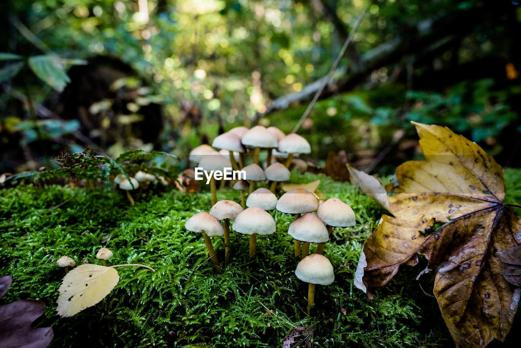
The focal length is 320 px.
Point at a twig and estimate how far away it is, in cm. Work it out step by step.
Location: (331, 72)
Opposite edges: (295, 132), (366, 7)
Span in pixels = √((366 − 295)² + (132 − 7)²) = 144 px
Physical span ≈ 13.5 cm
Distance = focal length × physical span ÷ span in pixels = 320 × 13.5 ÷ 144 = 30.0 cm
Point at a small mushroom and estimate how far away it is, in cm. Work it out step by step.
Location: (297, 207)
Opposite edges: (296, 256), (298, 188)
Span in pixels = √((298 − 296)² + (256 − 188)²) = 68 px
Physical span ≈ 4.1 cm
Distance = focal length × physical span ÷ span in pixels = 320 × 4.1 ÷ 68 = 19.3 cm
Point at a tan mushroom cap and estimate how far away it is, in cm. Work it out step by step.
Location: (254, 222)
Opposite edges: (233, 221), (274, 223)
Span in pixels = √((274 − 233)² + (223 − 221)²) = 41 px
Physical span ≈ 2.3 cm
Distance = focal length × physical span ÷ span in pixels = 320 × 2.3 ÷ 41 = 18.0 cm
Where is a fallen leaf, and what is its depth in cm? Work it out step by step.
Location: (85, 288)
Opposite edges: (56, 308), (113, 268)
Span in pixels = √((113 − 56)² + (308 − 268)²) = 70 px
Physical span ≈ 3.6 cm
Distance = focal length × physical span ÷ span in pixels = 320 × 3.6 ÷ 70 = 16.5 cm
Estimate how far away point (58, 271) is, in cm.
19.0
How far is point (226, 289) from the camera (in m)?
0.184
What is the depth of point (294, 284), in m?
0.191
